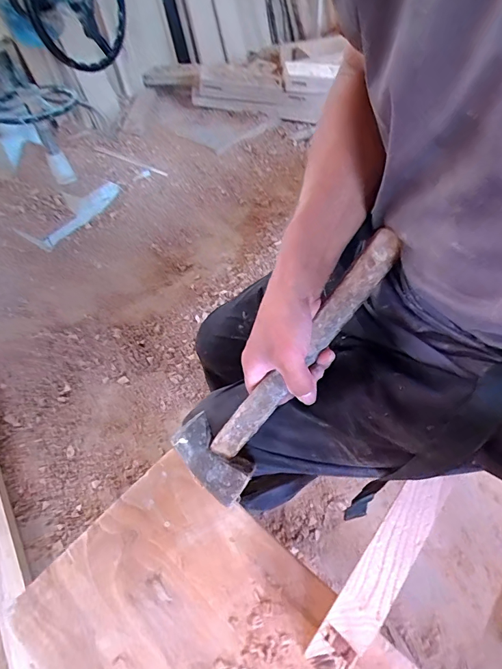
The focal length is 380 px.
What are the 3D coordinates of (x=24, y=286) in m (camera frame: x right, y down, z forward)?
(-0.800, -0.168, 1.347)

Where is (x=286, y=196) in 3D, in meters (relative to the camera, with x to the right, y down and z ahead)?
(0.160, -0.613, 1.693)

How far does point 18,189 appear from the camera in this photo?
4.815 ft

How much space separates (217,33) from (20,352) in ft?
6.769

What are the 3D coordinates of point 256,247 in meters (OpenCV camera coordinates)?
(0.023, -0.339, 1.478)

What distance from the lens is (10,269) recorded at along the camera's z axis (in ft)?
4.517

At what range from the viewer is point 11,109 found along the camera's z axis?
1319mm

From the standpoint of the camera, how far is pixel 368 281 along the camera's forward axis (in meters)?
0.382

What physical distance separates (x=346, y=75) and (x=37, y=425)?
1065 mm

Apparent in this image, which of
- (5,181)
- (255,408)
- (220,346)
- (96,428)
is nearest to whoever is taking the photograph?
(255,408)

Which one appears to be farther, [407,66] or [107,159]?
[107,159]

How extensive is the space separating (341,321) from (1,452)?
1004mm

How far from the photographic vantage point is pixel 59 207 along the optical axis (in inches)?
55.78

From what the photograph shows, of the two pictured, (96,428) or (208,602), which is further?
(96,428)

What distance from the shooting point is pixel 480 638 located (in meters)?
0.740

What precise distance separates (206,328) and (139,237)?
99.8cm

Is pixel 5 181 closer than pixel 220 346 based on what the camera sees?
No

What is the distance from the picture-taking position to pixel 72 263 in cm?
139.8

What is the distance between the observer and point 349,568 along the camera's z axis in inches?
32.11

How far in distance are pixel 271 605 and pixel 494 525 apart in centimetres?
73.6

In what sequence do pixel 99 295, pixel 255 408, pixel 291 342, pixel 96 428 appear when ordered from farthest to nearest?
pixel 99 295
pixel 96 428
pixel 255 408
pixel 291 342

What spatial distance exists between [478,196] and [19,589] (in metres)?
0.962

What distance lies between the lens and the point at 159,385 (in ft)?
3.624
